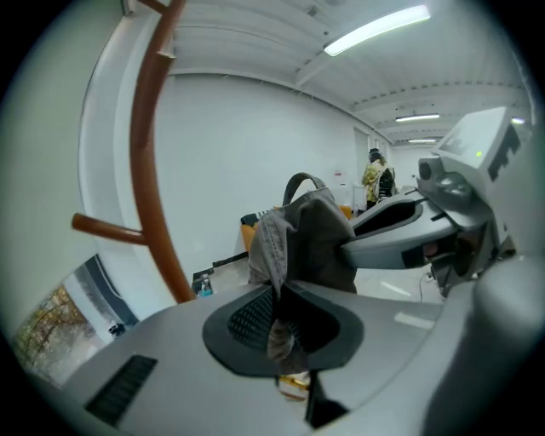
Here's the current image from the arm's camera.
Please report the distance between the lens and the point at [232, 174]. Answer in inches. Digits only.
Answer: 64.5
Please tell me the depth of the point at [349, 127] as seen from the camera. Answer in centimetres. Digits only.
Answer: 283.4
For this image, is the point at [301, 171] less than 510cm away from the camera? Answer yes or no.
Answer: yes
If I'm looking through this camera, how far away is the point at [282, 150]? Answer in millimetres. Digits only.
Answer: 1954
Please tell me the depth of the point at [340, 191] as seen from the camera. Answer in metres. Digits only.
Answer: 2.652
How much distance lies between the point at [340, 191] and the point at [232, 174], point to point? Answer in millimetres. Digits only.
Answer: 2269
